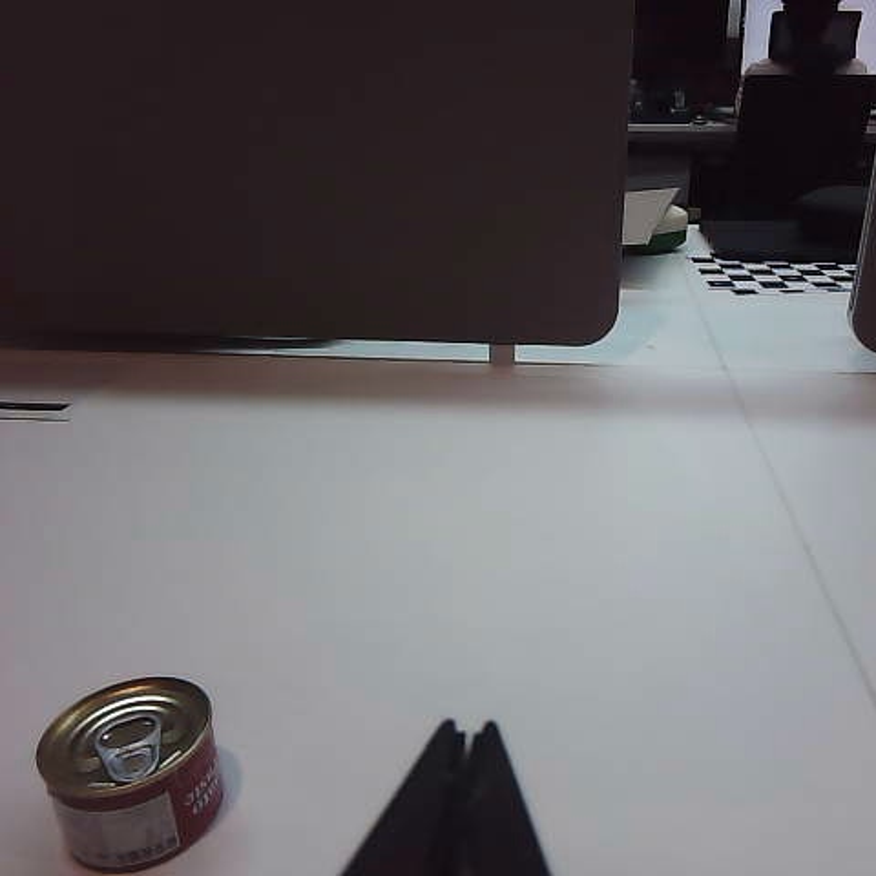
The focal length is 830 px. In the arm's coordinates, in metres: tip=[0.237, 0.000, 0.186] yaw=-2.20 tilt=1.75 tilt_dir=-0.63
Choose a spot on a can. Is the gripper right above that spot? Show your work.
Can: at (128, 765)
Spot straight below the gripper: below the picture
Offset right in the picture: about -0.128 m
Offset up in the picture: about 0.138 m
Picture right, in the arm's axes = (cos(yaw), sin(yaw)) = (cos(-2.20), sin(-2.20)) = (-0.589, -0.808)
Picture up, in the arm's axes = (-sin(yaw), cos(yaw)) = (0.808, -0.589)
Move = offset right * picture right + offset up * picture up = -0.128 * (-0.589, -0.808) + 0.138 * (0.808, -0.589) = (0.187, 0.022) m
New position = tip + move = (0.237, 0.000) + (0.187, 0.022) = (0.424, 0.022) m
Distance to move = sqrt(0.187^2 + 0.022^2) = 0.188 m
Lined up (within 0.02 m)? 0.188 >= 0.02, so no
